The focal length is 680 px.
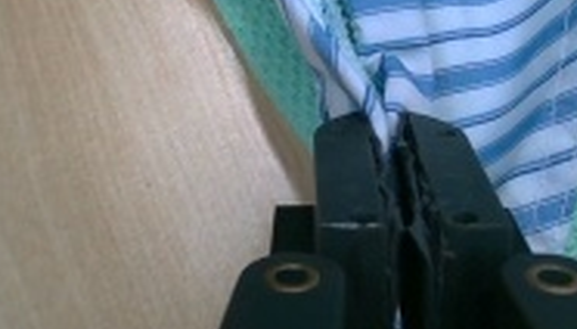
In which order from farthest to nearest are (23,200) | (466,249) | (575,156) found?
1. (23,200)
2. (575,156)
3. (466,249)

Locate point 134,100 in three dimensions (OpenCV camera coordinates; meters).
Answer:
(-0.028, -0.012, 0.126)

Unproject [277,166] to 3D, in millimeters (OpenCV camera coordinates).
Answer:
(-2, 0, 125)

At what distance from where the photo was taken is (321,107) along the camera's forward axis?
0.103m

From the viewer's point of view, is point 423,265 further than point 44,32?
No

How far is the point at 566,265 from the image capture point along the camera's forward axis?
0.229ft

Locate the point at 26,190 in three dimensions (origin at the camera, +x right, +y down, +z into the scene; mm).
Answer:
(-45, 4, 119)

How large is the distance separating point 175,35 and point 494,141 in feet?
0.211

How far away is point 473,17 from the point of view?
0.114 metres

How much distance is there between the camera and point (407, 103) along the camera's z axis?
0.096 m

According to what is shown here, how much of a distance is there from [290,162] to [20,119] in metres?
0.049

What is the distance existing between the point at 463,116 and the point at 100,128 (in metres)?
0.064

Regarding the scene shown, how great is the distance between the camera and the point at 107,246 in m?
0.118

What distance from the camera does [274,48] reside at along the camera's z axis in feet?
0.389

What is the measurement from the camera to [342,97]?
9.7cm

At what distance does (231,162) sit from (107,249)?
0.026 m

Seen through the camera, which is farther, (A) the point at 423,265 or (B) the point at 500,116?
(B) the point at 500,116

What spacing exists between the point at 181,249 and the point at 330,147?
4.2 cm

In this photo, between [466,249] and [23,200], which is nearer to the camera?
[466,249]

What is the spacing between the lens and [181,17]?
0.435 ft

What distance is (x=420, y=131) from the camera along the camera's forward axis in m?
0.090

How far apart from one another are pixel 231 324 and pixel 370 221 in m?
0.020

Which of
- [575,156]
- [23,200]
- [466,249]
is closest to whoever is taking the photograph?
[466,249]
